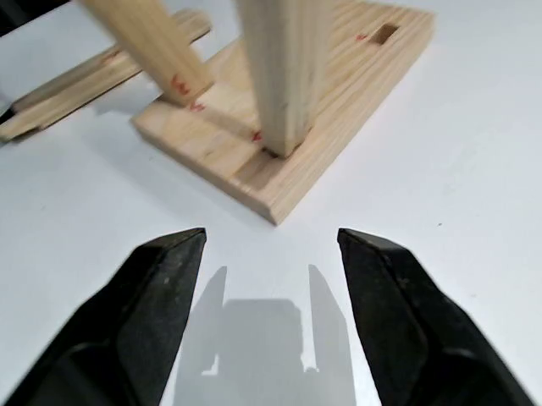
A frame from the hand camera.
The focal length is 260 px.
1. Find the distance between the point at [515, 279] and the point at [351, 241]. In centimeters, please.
About 11.2cm.
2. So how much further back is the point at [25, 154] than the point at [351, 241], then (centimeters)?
About 15.3cm.
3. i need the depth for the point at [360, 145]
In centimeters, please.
About 18.6cm.
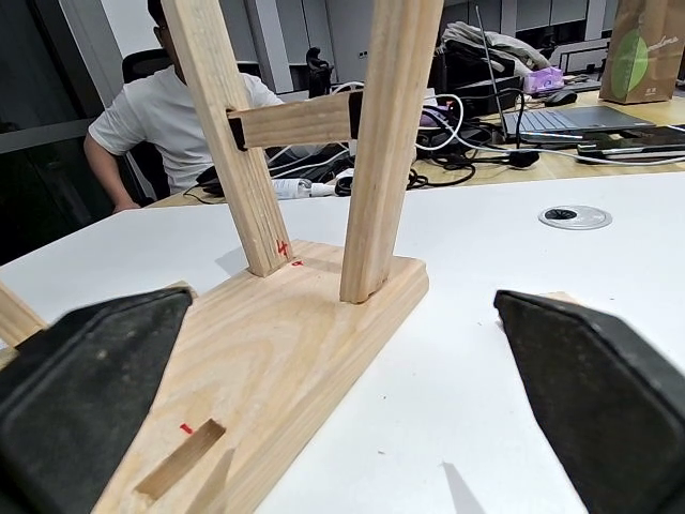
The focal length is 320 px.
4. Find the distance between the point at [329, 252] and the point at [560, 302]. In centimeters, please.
About 22.0cm.
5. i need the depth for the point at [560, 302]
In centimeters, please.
About 7.4cm.
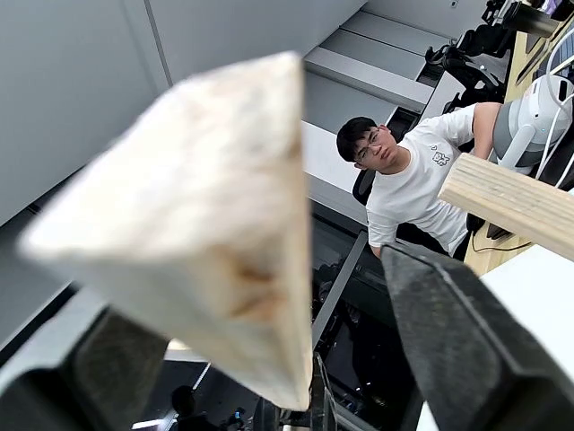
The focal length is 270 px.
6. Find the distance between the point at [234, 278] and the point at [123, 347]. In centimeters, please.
About 3.4cm.
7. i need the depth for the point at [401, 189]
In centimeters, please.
About 118.7cm.
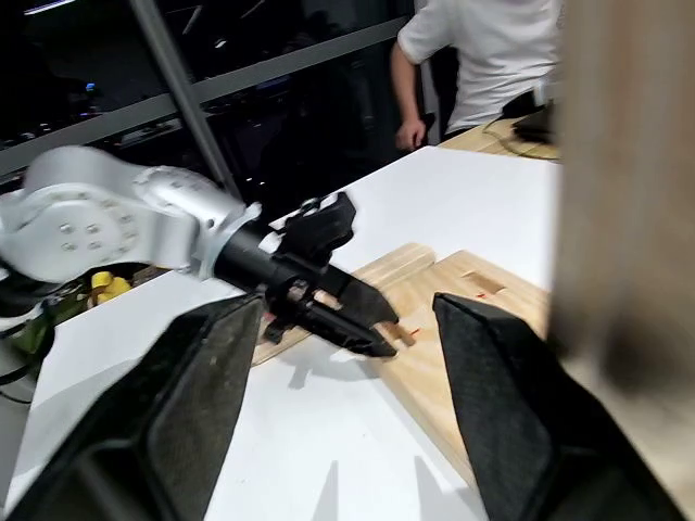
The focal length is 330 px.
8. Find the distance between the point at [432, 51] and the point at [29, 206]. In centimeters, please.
About 130.2cm.
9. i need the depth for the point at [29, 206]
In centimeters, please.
About 17.9cm.
